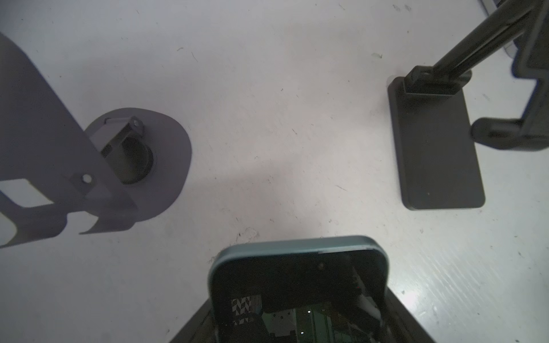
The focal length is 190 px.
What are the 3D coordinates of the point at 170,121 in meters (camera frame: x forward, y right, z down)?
(0.157, -0.097, -0.047)

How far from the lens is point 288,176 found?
6.27 inches

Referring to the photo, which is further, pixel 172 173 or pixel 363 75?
pixel 363 75

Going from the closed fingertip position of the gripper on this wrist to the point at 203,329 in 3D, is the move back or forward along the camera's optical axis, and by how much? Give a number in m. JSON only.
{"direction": "back", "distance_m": 0.032}

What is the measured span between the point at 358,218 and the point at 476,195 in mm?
108

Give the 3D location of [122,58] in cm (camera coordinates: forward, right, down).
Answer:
(16.4, -14.3, -9.9)

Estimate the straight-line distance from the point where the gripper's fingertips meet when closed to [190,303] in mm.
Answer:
87

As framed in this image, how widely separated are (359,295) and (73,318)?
0.183 metres

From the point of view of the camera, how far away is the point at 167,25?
0.174 m

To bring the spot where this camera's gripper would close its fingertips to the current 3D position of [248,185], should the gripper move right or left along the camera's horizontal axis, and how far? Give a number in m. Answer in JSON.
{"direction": "left", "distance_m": 0.033}

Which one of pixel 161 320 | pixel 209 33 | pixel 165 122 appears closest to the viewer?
pixel 161 320

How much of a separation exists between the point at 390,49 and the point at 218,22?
17.0 cm

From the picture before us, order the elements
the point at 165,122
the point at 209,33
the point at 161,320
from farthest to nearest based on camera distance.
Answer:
the point at 209,33, the point at 165,122, the point at 161,320

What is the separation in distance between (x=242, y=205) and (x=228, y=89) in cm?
9.7

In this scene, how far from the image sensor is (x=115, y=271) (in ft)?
0.440

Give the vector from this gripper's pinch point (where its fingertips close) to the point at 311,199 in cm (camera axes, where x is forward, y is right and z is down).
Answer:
(6.2, 1.8, -3.7)

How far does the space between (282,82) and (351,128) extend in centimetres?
7.4

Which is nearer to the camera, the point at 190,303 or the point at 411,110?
the point at 190,303

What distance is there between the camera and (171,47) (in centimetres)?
17.1

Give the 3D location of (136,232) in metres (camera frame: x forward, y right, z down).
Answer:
(0.140, -0.112, 0.035)

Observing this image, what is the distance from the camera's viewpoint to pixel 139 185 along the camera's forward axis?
0.144 m

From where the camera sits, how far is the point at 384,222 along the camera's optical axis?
16.1 cm

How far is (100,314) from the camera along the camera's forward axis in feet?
0.422

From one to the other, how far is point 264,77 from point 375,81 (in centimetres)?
10.6

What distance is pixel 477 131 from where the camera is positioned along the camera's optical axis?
10.8 centimetres

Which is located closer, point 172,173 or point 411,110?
point 172,173

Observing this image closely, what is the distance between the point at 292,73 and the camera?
17.8 cm
